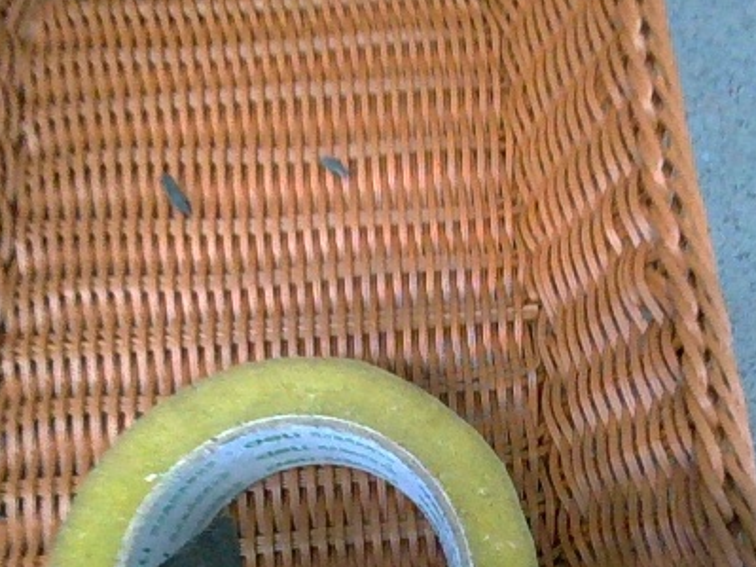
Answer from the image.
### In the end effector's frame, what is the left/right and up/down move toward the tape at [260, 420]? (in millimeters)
Left 49 mm / down 26 mm

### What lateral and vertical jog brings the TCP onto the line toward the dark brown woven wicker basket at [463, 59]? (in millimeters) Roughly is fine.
Left 1 mm / up 31 mm

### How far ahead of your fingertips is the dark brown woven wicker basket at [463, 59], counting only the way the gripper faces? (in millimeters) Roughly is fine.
Approximately 205 mm

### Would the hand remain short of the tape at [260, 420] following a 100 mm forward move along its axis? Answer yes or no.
No

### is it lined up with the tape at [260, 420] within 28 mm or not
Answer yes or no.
No

